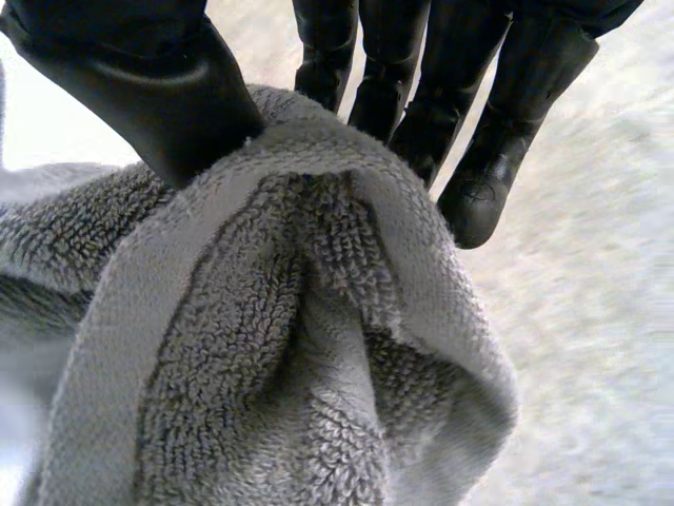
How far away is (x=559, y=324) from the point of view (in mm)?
574

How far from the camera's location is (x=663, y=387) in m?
0.534

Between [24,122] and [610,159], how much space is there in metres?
0.778

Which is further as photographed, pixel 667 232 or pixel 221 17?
pixel 221 17

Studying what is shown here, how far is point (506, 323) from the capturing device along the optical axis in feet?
1.959

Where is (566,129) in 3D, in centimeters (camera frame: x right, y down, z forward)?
(31.9, -16.5, 56.4)

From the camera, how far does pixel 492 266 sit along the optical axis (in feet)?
1.975

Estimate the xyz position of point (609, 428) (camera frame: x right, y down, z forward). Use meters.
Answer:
(0.373, 0.242, 0.555)

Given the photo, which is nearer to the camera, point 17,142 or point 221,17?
point 17,142

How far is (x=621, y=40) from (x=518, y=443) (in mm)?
564

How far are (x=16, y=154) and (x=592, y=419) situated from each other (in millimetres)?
815

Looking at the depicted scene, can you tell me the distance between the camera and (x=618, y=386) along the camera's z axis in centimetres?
55.1

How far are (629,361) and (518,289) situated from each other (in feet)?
0.540

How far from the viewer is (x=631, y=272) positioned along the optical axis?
21.39 inches

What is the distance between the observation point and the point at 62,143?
580mm

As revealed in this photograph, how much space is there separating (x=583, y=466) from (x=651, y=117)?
474 mm

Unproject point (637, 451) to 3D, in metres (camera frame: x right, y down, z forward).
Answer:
(0.403, 0.268, 0.544)

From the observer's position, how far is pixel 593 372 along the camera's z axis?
22.10 inches

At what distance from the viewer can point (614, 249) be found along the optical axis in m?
0.549

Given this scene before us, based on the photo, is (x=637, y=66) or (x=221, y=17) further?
(x=221, y=17)

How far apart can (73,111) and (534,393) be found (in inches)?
32.53
